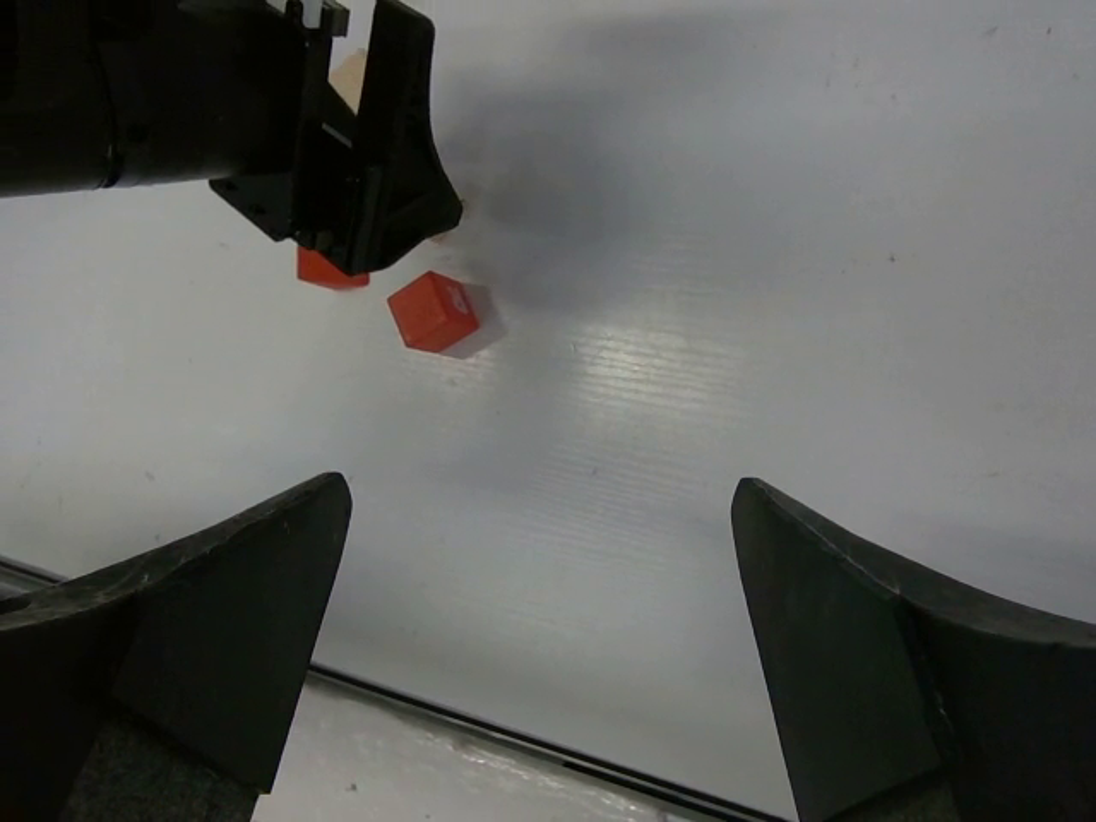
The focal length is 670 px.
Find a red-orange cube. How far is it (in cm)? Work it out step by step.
Pixel: (432, 307)
Edge pixels: (400, 329), (467, 295)
Span in pixels = √((467 − 400)² + (329 − 295)²) = 75 px
Real span ≈ 3.8 cm
Distance = focal length × real span / span in pixels = 670 × 3.8 / 75 = 33.9 cm
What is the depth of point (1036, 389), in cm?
26.1
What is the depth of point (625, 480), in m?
0.321
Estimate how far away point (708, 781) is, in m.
0.303
